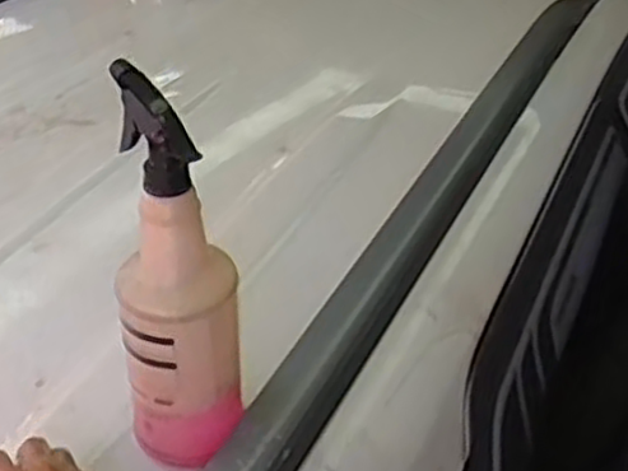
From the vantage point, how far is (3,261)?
0.886m

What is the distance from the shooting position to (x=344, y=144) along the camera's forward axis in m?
1.090

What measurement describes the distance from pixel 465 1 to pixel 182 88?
59.8 cm

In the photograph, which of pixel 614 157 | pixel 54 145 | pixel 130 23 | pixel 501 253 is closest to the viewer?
pixel 501 253

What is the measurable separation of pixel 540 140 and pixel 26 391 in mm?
826

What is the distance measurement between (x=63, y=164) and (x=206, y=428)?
1.800 ft

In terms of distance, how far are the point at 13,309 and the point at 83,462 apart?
0.201 meters

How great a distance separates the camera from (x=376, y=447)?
71.1 centimetres

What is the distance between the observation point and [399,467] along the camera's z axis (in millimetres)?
709

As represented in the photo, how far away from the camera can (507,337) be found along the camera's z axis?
86.2 cm

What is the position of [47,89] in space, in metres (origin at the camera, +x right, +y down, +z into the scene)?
(-0.388, -0.213, 1.292)

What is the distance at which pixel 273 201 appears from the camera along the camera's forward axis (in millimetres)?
991

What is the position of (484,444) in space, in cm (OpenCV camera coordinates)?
(15.1, 18.6, 79.3)

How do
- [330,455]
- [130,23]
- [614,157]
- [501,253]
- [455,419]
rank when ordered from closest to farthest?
[330,455] < [455,419] < [501,253] < [614,157] < [130,23]

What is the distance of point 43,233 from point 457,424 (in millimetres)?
463

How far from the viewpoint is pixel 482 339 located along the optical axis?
83.8 cm

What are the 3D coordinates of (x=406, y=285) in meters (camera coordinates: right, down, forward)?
(0.088, 0.048, 0.843)

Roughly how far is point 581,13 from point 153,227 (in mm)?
1268

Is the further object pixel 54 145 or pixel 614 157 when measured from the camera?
pixel 614 157

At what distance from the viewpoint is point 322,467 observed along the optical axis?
0.683 metres

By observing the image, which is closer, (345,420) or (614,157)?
(345,420)

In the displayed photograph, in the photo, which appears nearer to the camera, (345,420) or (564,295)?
(345,420)

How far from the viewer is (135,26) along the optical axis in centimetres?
161.7
